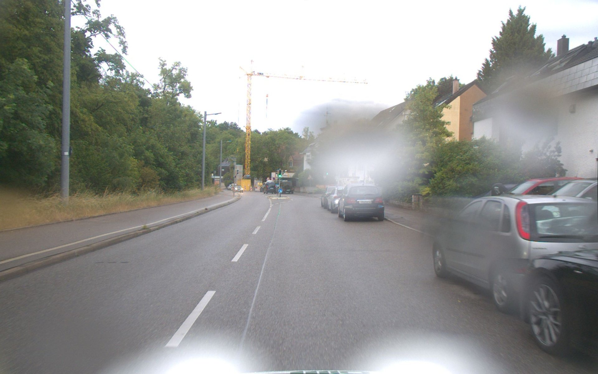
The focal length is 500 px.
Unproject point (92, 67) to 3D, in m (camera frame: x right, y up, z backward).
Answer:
(-13.49, 7.07, -32.14)

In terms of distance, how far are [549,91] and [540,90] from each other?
0.81 metres

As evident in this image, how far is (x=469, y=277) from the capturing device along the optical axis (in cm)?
753

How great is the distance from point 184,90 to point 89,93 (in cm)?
3825

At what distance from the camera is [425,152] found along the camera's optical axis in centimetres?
3392

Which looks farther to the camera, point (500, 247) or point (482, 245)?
point (482, 245)

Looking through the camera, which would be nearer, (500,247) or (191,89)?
(500,247)

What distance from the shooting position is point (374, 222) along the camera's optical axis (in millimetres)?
20768

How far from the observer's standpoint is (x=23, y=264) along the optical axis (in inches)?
357

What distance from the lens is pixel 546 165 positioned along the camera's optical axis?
75.0 ft

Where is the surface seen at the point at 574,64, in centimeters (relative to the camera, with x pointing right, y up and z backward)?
(1238, 521, -2305)

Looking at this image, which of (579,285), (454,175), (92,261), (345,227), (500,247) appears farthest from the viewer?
(454,175)

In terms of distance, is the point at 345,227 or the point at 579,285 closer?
the point at 579,285

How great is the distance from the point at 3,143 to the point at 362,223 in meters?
13.6

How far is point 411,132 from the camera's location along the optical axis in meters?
37.8

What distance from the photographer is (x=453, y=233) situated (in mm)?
8122

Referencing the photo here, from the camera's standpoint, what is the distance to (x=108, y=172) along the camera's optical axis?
2869 cm

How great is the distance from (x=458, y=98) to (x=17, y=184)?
137ft

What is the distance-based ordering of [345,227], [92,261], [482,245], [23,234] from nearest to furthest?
[482,245]
[92,261]
[23,234]
[345,227]

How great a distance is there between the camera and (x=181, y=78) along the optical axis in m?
77.6

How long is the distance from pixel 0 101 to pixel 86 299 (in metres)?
14.0

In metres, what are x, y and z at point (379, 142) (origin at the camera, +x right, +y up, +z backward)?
(11.31, 5.89, -74.83)

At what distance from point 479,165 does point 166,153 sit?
2452 centimetres
